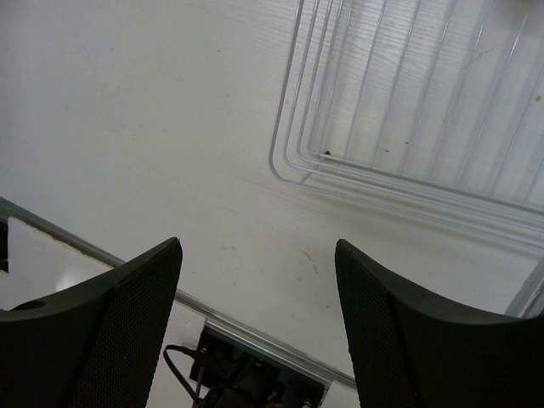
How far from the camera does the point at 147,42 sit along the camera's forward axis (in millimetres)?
431

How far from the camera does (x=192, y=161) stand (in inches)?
17.83

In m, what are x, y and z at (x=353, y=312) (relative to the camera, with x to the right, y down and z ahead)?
(0.028, 0.036, 0.116)

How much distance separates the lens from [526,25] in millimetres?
308

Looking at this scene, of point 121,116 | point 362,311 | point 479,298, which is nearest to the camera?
point 362,311

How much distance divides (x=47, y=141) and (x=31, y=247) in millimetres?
202

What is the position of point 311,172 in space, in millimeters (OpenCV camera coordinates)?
(47, -44, 400)

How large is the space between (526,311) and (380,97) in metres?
0.289

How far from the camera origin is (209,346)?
520 millimetres

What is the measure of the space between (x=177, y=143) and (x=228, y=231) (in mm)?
139

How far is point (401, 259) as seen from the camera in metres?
0.396

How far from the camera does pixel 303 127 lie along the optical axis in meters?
0.394

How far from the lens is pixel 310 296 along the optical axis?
1.463 ft

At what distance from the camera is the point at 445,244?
376mm

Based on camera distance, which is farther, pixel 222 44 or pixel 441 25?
pixel 222 44

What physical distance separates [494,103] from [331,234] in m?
0.219

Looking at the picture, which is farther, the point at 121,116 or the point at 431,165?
the point at 121,116

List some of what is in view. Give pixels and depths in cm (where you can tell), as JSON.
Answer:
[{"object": "metal rail", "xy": [261, 341], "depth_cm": 49.1}, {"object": "white wire dish rack", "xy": [408, 162]}]
